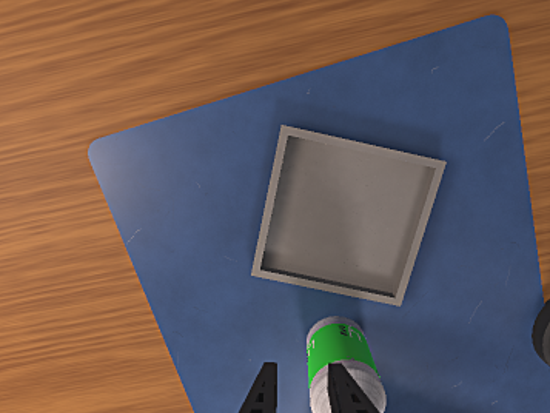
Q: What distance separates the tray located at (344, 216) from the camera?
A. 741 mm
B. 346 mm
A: B
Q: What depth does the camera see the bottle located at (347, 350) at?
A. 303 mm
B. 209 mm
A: A
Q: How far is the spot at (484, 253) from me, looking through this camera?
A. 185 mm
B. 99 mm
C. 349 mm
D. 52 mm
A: C
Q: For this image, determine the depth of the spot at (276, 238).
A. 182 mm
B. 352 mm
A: B
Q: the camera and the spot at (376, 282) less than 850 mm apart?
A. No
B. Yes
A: B
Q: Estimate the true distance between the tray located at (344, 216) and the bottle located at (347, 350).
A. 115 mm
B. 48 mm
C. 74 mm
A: A
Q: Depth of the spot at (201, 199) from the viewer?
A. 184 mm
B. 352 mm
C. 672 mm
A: B
